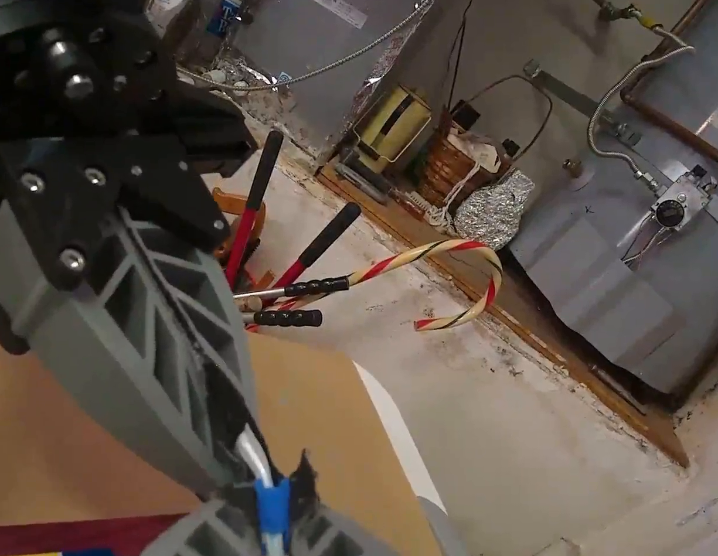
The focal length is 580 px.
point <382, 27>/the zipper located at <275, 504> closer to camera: the zipper located at <275, 504>
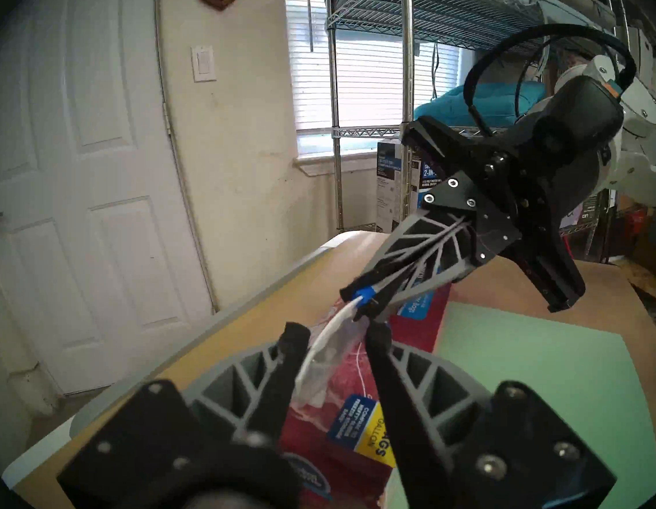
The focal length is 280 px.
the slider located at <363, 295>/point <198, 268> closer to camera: the slider located at <363, 295>
